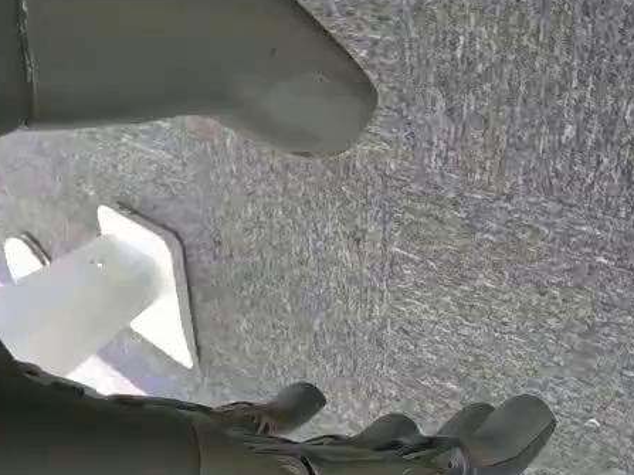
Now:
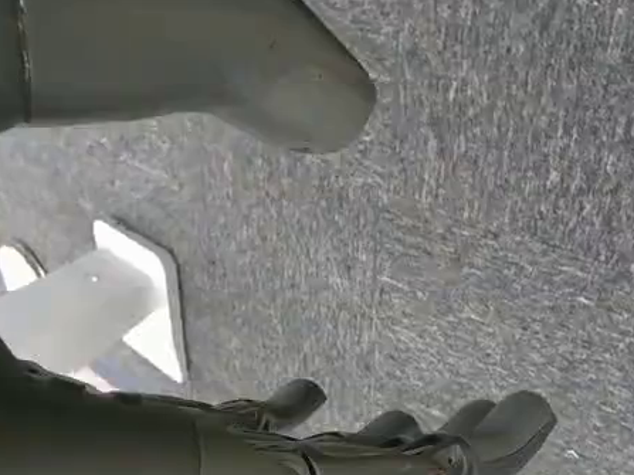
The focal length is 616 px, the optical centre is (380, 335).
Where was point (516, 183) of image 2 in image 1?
[530, 140]
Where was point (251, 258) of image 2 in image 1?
[257, 236]
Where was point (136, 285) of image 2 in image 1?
[142, 269]
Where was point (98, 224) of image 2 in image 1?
[102, 210]
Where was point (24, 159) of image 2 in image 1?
[26, 149]
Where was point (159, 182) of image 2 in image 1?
[162, 162]
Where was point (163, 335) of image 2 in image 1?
[171, 319]
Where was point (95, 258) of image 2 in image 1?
[100, 244]
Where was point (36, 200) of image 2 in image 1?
[39, 190]
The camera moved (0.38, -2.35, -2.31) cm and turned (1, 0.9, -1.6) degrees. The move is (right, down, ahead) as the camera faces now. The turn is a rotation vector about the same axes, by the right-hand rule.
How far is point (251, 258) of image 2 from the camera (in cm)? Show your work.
Match in image 1: (257, 236)
Lens distortion: small
Without the rotation = (257, 236) rotated by (-1, -0.9, 1.6) degrees = (250, 243)
Shift in y = 243 - 258 = -15 px
Pixels from centre = 243 - 335 = -92 px
Depth = (focal length * move down - pixels from centre * move ahead) / shift = (616 * (-2.35) - (-92) * (-2.31)) / (-15) = (-1447.6 - 212.52) / (-15) = -1660.12 / (-15) = 110.7 cm
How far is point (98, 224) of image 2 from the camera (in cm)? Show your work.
Match in image 1: (102, 210)
Lens distortion: small
Without the rotation = (102, 210) rotated by (-1, -0.9, 1.6) degrees = (95, 212)
Shift in y = 212 - 224 = -12 px
Pixels from centre = 212 - 335 = -123 px
Depth = (focal length * move down - pixels from centre * move ahead) / shift = (616 * (-2.35) - (-123) * (-2.31)) / (-12) = (-1447.6 - 284.13) / (-12) = -1731.73 / (-12) = 144.3 cm
